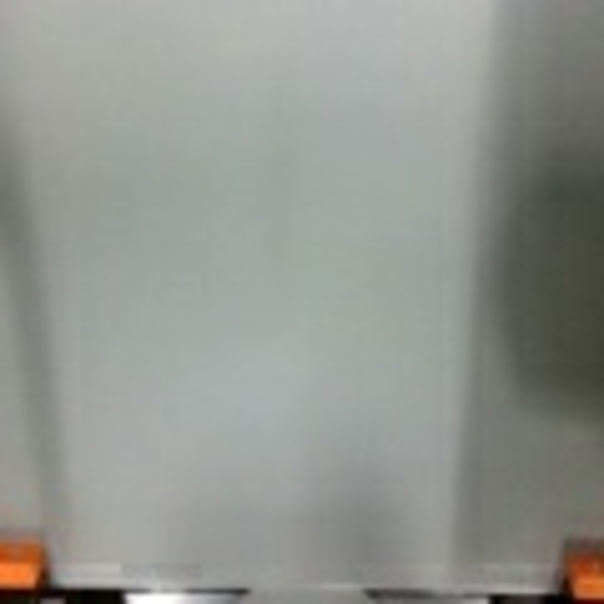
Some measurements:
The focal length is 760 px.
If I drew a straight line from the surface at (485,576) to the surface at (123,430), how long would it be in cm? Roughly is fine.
19 cm.
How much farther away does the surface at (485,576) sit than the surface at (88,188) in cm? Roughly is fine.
7 cm.
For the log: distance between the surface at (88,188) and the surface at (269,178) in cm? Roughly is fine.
7 cm.
